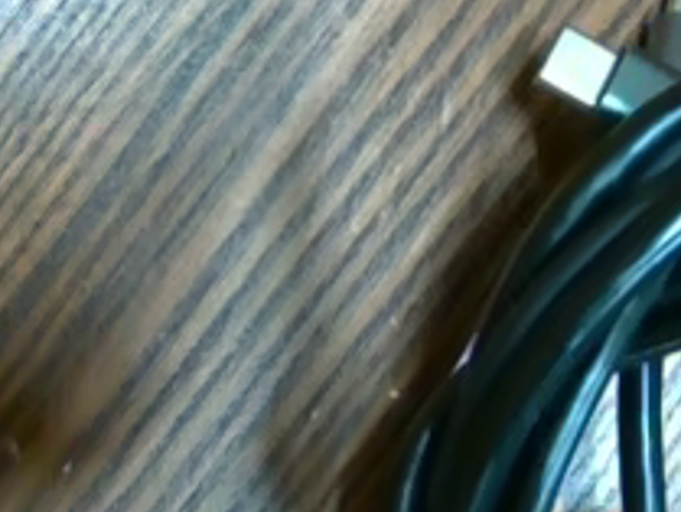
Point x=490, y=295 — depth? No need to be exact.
12 cm
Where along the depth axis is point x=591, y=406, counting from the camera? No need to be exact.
11 cm
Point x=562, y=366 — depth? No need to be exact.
11 cm
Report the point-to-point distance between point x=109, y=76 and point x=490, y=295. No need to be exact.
5 cm
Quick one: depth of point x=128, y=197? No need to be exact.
12 cm
